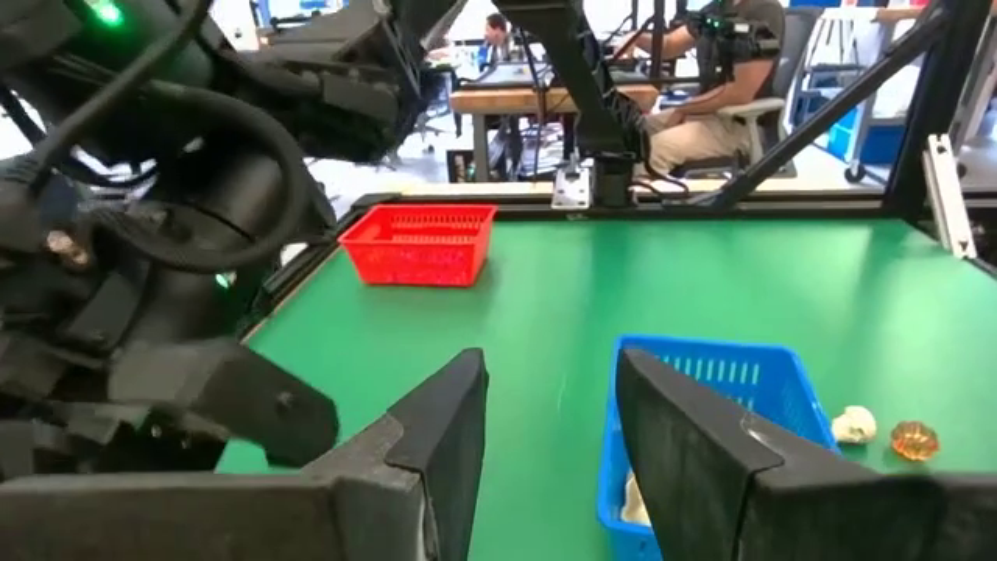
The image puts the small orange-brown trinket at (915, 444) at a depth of 12.4 inches.
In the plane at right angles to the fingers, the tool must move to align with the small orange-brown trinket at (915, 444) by 9.8 inches right and 5.8 inches down.
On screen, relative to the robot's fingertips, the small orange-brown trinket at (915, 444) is lower.
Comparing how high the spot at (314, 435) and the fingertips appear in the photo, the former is lower.
